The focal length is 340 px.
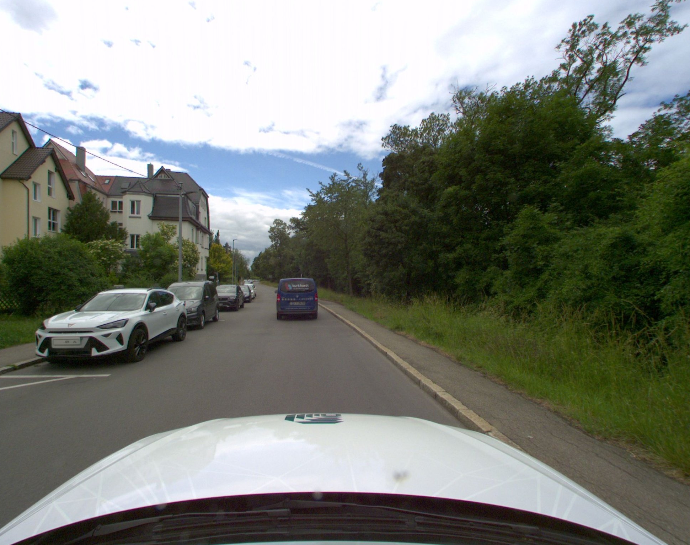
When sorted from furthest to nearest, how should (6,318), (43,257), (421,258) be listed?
(421,258)
(43,257)
(6,318)

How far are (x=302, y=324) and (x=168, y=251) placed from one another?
22.3 m

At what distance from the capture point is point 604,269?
28.3 ft

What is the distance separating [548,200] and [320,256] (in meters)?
54.6

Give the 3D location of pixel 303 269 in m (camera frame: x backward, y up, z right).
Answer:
(-78.37, 0.66, -9.81)

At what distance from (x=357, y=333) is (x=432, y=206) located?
1499 cm

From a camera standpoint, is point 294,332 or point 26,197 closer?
point 294,332

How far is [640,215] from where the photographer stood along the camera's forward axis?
6.76 metres

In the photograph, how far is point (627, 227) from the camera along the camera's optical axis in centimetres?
867

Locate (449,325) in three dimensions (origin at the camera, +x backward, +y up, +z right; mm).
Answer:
(-10053, -1479, 2868)

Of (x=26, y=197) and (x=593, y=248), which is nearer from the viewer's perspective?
(x=593, y=248)

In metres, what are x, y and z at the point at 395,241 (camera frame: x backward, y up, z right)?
(-20.50, 1.77, 2.79)

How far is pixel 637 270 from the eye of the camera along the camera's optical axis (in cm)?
842

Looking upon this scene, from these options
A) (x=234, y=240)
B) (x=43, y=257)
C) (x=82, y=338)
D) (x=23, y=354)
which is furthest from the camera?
(x=234, y=240)

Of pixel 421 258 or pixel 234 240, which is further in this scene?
pixel 234 240

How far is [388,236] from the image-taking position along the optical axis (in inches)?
808

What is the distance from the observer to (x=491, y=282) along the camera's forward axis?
16226 mm

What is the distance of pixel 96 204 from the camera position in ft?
97.8

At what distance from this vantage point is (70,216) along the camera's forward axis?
94.4 ft

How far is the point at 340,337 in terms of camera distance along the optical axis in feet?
29.5

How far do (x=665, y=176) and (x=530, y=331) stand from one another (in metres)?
3.28

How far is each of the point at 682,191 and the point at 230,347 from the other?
8.24 metres

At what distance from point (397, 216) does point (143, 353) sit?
17251 mm
